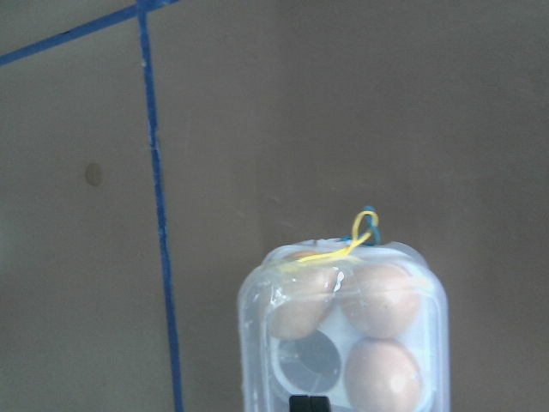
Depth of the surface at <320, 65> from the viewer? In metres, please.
approx. 0.268 m
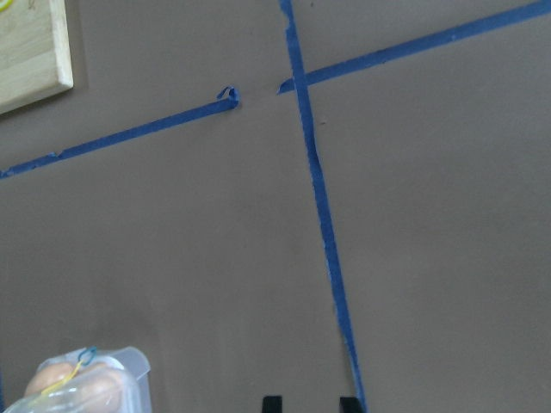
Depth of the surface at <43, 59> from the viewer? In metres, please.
approx. 0.394 m
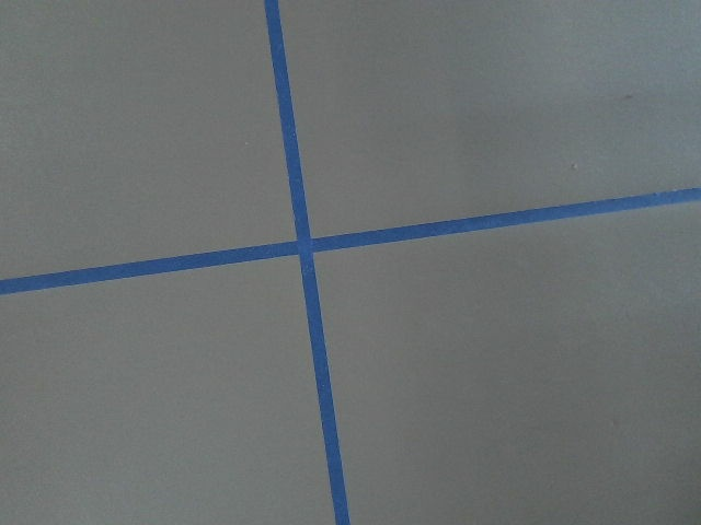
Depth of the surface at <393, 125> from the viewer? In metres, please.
approx. 0.372 m
